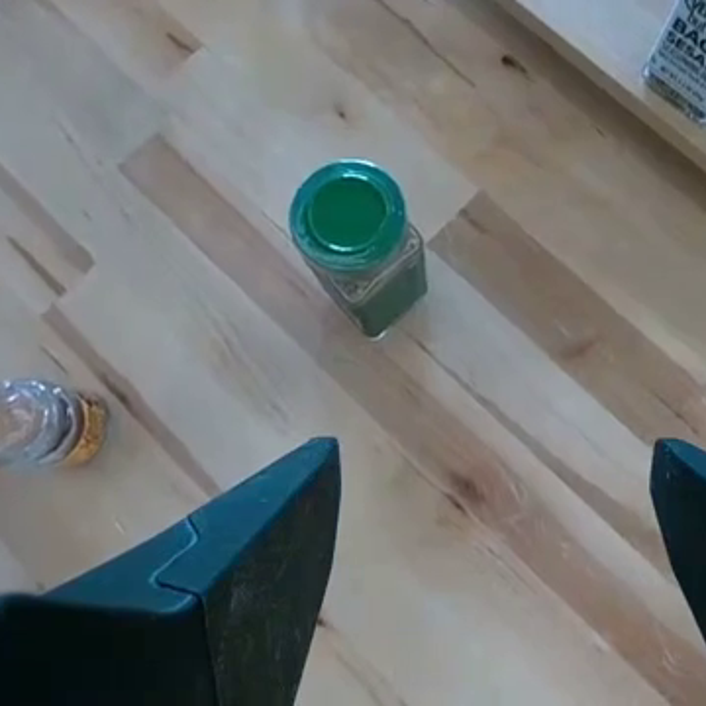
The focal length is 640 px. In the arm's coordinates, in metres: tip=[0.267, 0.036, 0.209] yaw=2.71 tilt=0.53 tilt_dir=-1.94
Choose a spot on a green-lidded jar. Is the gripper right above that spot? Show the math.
Green-lidded jar: pixel (355, 236)
Where the gripper would land: (473, 462)
Error right in the picture ≈ -0.046 m
Error up in the picture ≈ 0.083 m
Picture right, in the arm's axes = (cos(yaw), sin(yaw)) = (cos(2.71), sin(2.71)) = (-0.908, 0.418)
Picture up, in the arm's axes = (-sin(yaw), cos(yaw)) = (-0.418, -0.908)
Move = error right · picture right + error up · picture up = -0.046 · (-0.908, 0.418) + 0.083 · (-0.418, -0.908) = (0.007, -0.095) m
Goal = tip + move = (0.267, 0.036) + (0.007, -0.095) = (0.274, -0.059) m
Distance to move = √(0.007² + (-0.095)²) = 0.095 m
Lined up (within 0.02 m)? 0.095 ≥ 0.02, so no
